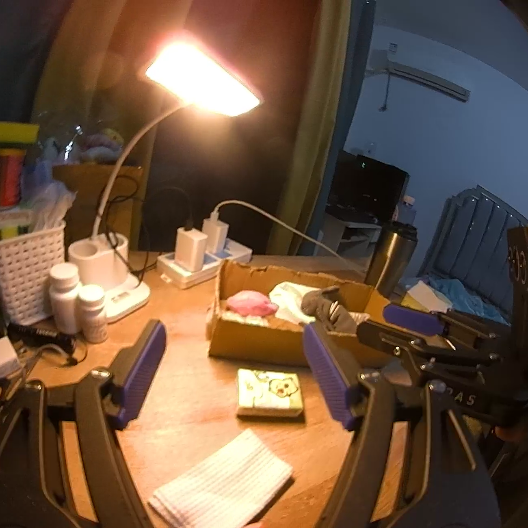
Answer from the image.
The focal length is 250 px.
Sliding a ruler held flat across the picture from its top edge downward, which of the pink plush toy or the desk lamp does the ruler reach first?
the desk lamp
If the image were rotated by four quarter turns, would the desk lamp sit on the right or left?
left
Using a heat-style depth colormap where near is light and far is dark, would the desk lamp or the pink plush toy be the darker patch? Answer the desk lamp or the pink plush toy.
the pink plush toy
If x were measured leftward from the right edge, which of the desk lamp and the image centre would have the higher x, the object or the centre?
the object
